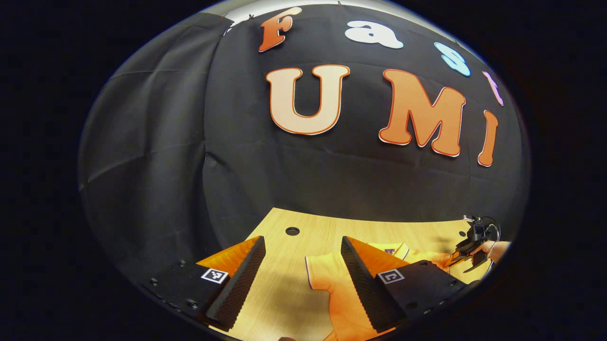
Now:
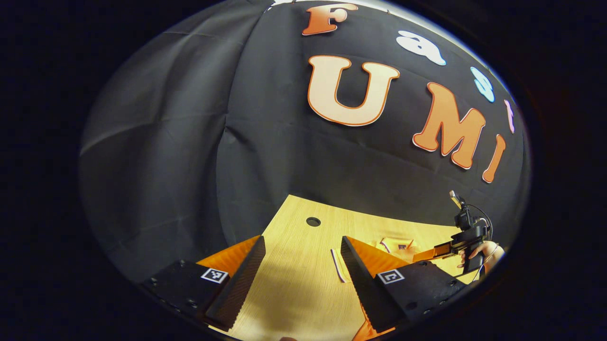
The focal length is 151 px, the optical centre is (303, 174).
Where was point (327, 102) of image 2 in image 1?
[287, 115]
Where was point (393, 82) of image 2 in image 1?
[345, 80]
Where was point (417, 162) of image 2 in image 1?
[391, 159]
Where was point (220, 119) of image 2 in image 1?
[199, 146]
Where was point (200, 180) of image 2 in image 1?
[191, 200]
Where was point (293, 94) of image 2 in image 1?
[260, 113]
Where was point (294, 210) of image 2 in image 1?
[275, 222]
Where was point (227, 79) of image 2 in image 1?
[199, 110]
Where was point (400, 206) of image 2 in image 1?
[386, 208]
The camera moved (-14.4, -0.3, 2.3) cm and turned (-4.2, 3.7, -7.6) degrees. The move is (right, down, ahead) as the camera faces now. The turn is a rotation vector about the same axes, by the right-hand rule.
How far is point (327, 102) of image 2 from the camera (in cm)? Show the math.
Match in image 1: (287, 115)
Lens distortion: too large to triangulate
Depth by eye ≈ 49.1 cm
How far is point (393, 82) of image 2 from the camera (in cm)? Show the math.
Match in image 1: (345, 80)
Lens distortion: too large to triangulate
Depth by eye ≈ 36.4 cm
